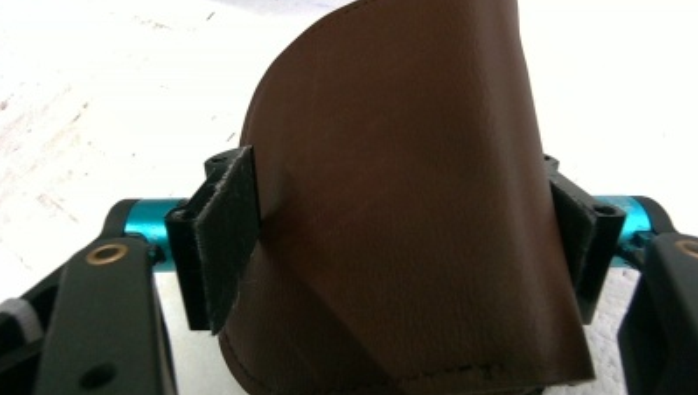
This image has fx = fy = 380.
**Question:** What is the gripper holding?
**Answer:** A brown leather-like item

**Question:** Does the pouch at (396,201) or the spot at (569,39) sit farther from the camera? Use a full sentence.
**Answer:** When the pouch at (396,201) and the spot at (569,39) are compared by camera distance, the farther is the spot at (569,39).

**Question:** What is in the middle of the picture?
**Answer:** It is a brown, leather-like item with a rounded edge on the left and stitching along its border.

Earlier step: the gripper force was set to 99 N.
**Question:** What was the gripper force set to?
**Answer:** 99 N

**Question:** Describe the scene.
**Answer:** A brown, leather-like item sits between two black gripper fingers with bright blue parts. Behind it is a pale, whitish surface with some scuffs and dark marks.

